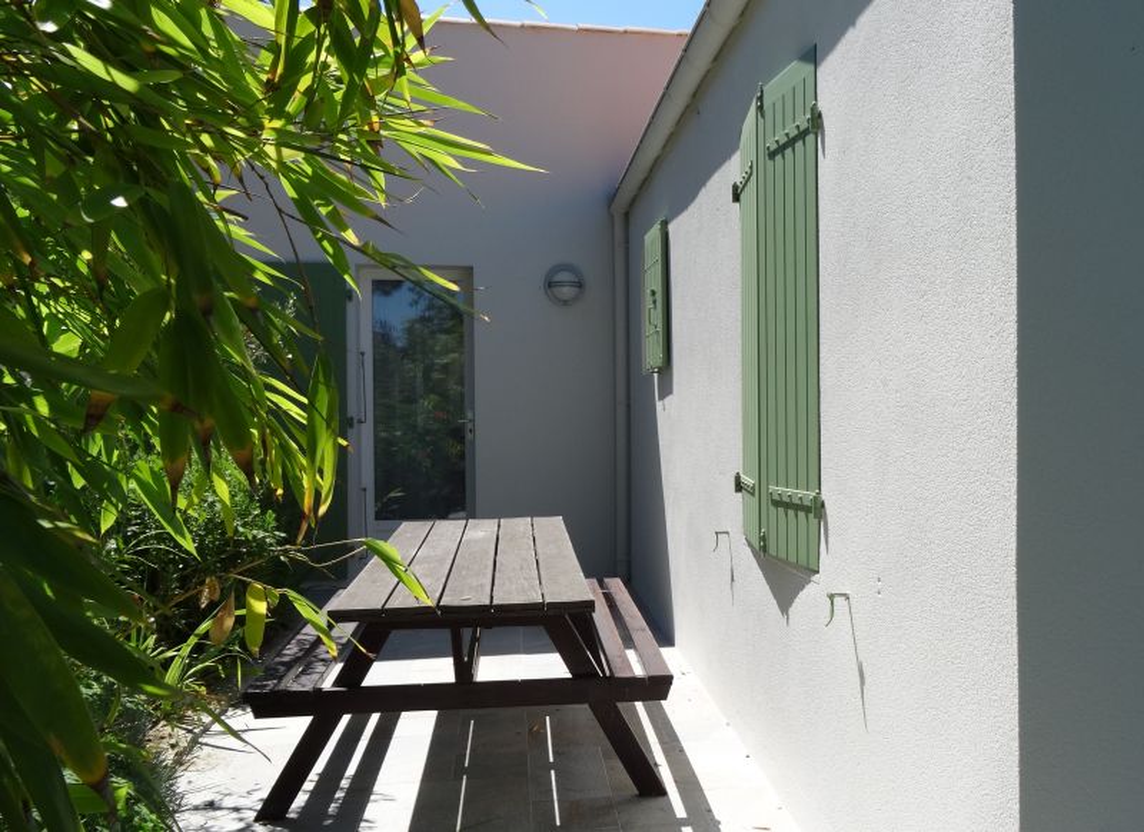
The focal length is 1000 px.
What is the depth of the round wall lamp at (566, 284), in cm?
694.1
